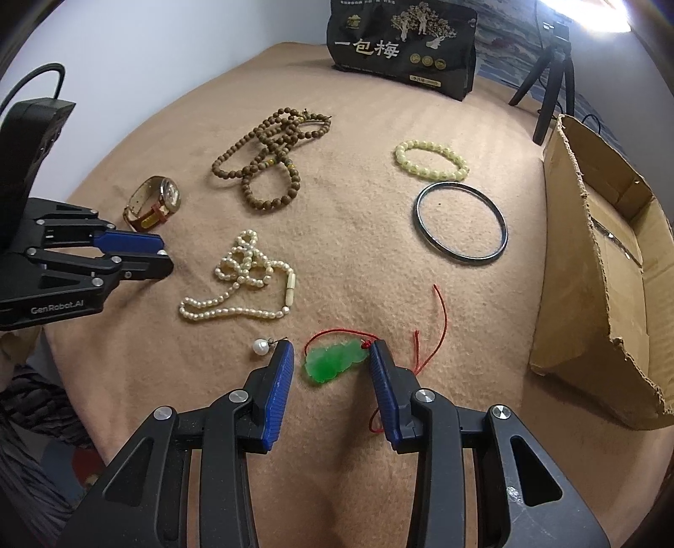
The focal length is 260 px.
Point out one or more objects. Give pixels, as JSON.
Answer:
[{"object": "open cardboard box", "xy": [606, 269]}, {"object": "heaped pearl necklace", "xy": [244, 278]}, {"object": "red cord", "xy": [446, 321]}, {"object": "black snack bag", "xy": [402, 46]}, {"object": "dark metal bangle", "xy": [461, 223]}, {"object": "pale yellow bead bracelet", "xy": [431, 161]}]

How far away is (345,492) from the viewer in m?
0.092

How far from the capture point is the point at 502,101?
0.278 metres

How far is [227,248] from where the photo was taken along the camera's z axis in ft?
0.534

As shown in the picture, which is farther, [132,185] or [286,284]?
[132,185]

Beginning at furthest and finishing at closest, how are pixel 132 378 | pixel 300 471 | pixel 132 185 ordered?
pixel 132 185 > pixel 132 378 > pixel 300 471

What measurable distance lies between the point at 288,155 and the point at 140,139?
306 millimetres

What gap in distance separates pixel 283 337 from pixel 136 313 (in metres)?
0.115

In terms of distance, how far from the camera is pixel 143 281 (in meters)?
0.158

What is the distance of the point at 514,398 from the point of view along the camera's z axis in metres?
0.102

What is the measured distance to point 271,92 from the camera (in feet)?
0.958

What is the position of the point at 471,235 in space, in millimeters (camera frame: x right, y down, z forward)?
(91, -29, 150)

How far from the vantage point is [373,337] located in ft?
0.416

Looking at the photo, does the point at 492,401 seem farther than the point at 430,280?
No

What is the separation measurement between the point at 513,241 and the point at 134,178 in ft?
1.269

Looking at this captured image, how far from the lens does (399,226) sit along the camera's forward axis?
0.516ft

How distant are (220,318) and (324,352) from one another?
64mm

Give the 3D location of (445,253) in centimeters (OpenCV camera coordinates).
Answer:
(6.8, -1.6, 14.6)
